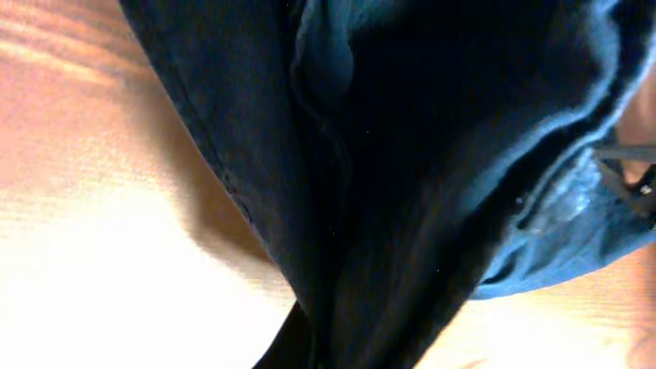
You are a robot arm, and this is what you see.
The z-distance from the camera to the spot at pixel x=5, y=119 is 17.1 centimeters.
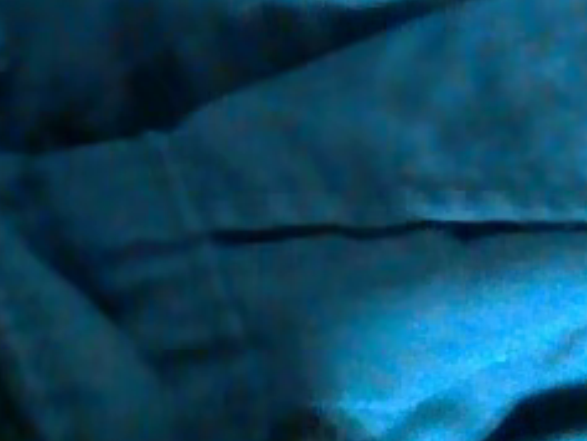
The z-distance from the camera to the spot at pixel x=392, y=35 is 13.7 centimeters.
